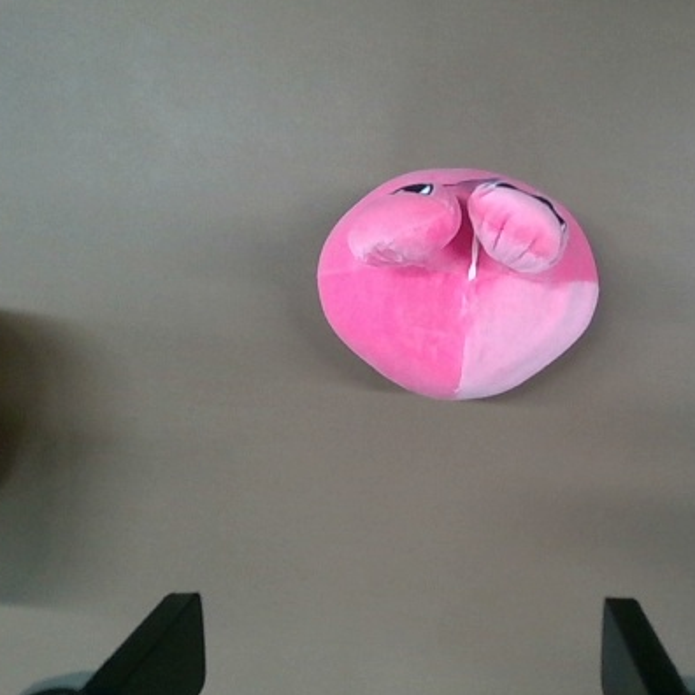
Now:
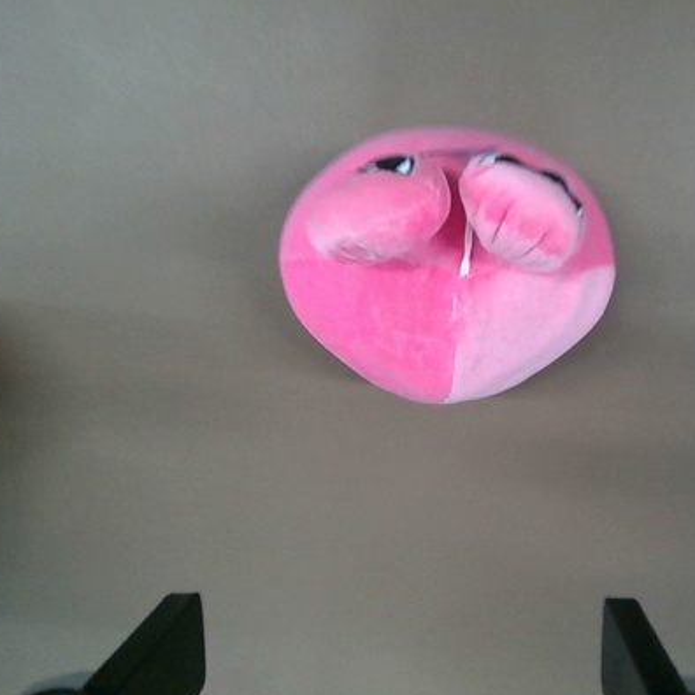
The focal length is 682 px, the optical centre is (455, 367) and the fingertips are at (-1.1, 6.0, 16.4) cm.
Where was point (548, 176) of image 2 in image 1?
[538, 198]
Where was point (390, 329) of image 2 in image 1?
[410, 326]
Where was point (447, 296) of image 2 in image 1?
[457, 296]
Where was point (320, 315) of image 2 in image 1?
[351, 319]
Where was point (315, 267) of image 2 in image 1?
[349, 278]
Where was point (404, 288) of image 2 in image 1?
[423, 291]
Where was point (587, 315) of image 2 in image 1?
[575, 321]
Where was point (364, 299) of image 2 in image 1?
[389, 301]
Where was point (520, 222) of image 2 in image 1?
[515, 230]
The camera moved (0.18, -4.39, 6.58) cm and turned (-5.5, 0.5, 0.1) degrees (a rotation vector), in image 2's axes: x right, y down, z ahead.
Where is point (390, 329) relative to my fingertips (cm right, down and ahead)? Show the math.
Same point in image 1: (410, 326)
Lens distortion: small
Without the rotation = (410, 326) rotated by (5.5, -0.5, -0.1) degrees = (403, 260)
Shift in y = 260 - 329 = -69 px
Pixels from centre = 260 - 367 = -107 px
Depth = (focal length * move down - pixels from centre * move ahead) / shift = (682 * (-4.39) - (-107) * 6.58) / (-69) = (-2993.98 - (-704.06)) / (-69) = -2289.92 / (-69) = 33.2 cm
Right of the camera = (x - centre x) * depth / focal length = (390 - 455) * 33.2 / 682 = -3.2 cm
Down from the camera = (y - centre y) * depth / focal length = (329 - 367) * 33.2 / 682 = -1.8 cm
Offset = (right, down, depth) - fingertips = (-3.2, -1.8, 33.2) - (-1.1, 6.0, 16.4) = (-2.1, -7.8, 16.8) cm
If I closed now, would that point be between the fingertips? no
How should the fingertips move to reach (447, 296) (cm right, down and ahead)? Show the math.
Same point in image 1: (457, 296)
Lens distortion: small
Without the rotation = (457, 296) rotated by (5.5, -0.5, -0.1) degrees = (451, 229)
Shift in y = 229 - 296 = -67 px
Pixels from centre = 229 - 367 = -138 px
Depth = (focal length * move down - pixels from centre * move ahead) / shift = (682 * (-4.39) - (-138) * 6.58) / (-67) = (-2993.98 - (-908.04)) / (-67) = -2085.94 / (-67) = 31.1 cm
Right of the camera = (x - centre x) * depth / focal length = (447 - 455) * 31.1 / 682 = -0.4 cm
Down from the camera = (y - centre y) * depth / focal length = (296 - 367) * 31.1 / 682 = -3.2 cm
Offset = (right, down, depth) - fingertips = (-0.4, -3.2, 31.1) - (-1.1, 6.0, 16.4) = (0.7, -9.2, 14.7) cm
If I closed now, would that point be between the fingertips? no
